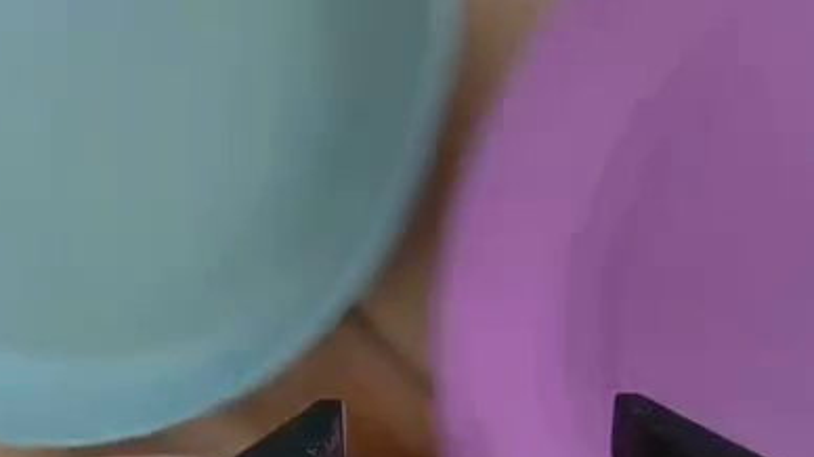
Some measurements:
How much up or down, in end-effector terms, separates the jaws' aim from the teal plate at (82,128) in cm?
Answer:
Up: 4.2 centimeters
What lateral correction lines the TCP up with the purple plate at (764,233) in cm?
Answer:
Right: 5.7 centimeters
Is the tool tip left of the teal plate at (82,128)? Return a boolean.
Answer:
False
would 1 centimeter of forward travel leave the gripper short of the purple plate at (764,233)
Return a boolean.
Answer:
True
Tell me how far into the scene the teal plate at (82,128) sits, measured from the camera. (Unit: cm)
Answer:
Roughly 13.7 centimeters
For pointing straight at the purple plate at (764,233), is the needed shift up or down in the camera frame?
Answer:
Up
